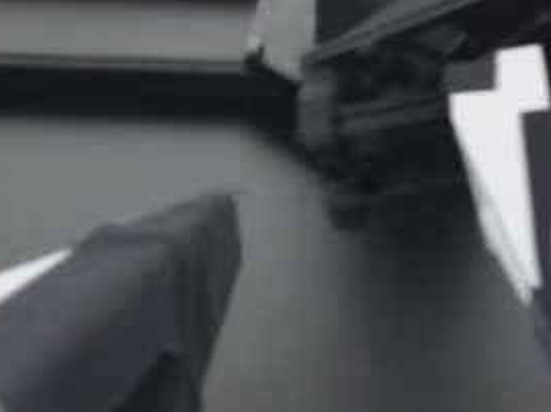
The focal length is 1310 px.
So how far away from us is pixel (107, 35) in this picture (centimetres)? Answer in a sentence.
The estimated depth of pixel (107, 35) from the camera is 80.9cm.
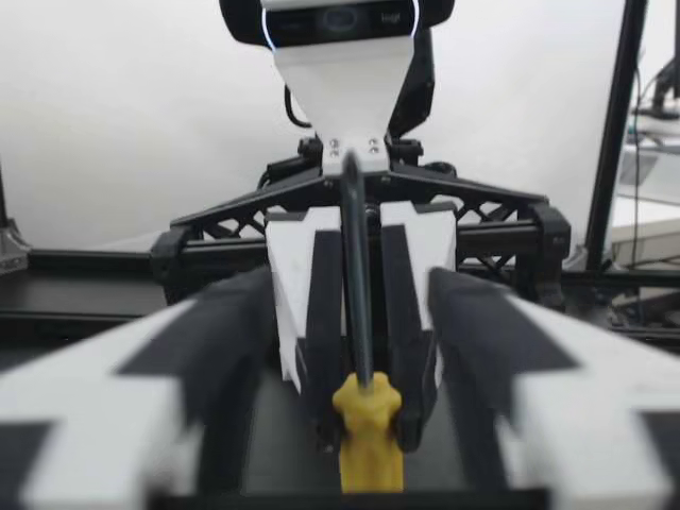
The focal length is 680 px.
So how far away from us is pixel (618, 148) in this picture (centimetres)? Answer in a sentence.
The estimated depth of pixel (618, 148) from the camera is 79.3cm.
